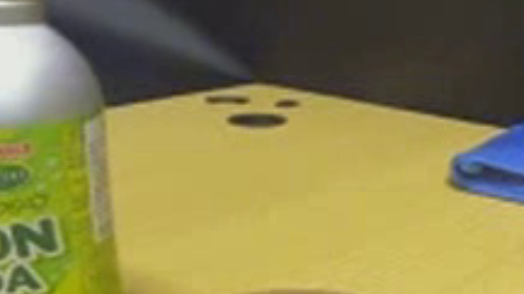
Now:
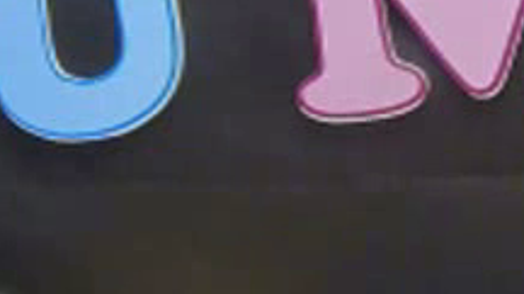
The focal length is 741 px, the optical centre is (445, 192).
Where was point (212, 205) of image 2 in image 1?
out of view
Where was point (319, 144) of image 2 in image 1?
out of view
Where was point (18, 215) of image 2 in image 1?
out of view
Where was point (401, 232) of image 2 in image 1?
out of view
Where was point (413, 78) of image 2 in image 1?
out of view
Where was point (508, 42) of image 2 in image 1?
out of view
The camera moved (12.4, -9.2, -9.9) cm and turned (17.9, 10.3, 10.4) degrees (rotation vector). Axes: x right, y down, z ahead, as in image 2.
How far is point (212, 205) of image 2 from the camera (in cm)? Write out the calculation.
In image 1: out of view, so can't triangulate
Estimated depth ≈ 73.2 cm
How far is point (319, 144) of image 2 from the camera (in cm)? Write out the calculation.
In image 1: out of view, so can't triangulate
Estimated depth ≈ 66.2 cm
